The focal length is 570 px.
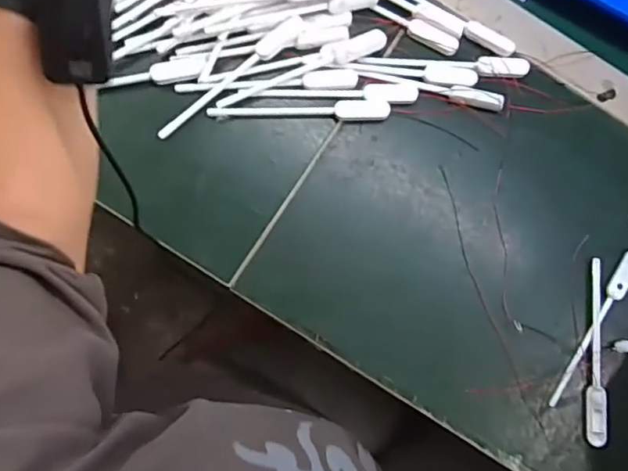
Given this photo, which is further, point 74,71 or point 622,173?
point 622,173

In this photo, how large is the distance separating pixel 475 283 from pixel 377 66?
0.639ft

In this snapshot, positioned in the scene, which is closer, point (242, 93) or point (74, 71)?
point (74, 71)

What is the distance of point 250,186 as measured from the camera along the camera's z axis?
1.486ft

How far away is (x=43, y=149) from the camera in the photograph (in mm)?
332

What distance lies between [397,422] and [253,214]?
27.8cm

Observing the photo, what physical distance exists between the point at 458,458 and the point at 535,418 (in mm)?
149

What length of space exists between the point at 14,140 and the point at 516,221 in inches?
14.22

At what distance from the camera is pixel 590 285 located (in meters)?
0.45

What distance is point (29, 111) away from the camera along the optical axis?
0.32 metres

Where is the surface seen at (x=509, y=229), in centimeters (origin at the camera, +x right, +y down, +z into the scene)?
(16.1, -0.5, 45.5)

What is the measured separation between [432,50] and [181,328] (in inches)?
34.05

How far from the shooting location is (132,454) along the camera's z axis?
251mm

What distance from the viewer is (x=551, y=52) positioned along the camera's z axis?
476 millimetres

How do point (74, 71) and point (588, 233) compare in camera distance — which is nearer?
point (74, 71)

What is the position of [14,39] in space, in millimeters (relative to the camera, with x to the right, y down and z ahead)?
(-153, -101, 297)

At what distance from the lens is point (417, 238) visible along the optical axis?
1.489 ft

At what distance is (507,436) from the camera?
1.418 feet

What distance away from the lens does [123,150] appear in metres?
0.45

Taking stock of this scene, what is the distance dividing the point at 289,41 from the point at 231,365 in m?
0.30

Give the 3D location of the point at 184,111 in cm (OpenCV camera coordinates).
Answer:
(-10.1, -9.8, 45.1)
